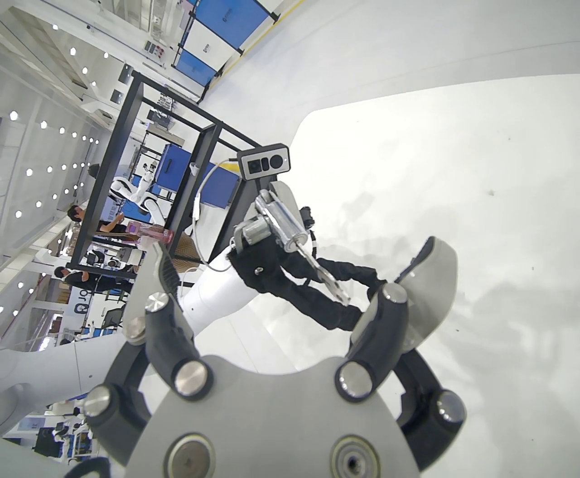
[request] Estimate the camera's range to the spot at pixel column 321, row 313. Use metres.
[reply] About 0.20 metres.
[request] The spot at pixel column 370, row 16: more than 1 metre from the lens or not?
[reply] Yes
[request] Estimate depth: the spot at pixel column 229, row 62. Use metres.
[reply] Around 5.16 metres.
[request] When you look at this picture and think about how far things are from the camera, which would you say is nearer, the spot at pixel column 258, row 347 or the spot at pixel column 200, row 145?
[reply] The spot at pixel column 200, row 145 is in front.
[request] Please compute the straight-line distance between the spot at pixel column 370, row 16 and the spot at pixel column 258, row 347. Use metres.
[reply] Roughly 2.75 metres in a straight line.
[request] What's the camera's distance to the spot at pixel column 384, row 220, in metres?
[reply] Approximately 0.38 metres.
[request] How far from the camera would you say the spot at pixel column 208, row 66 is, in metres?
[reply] Depth: 5.09 metres.
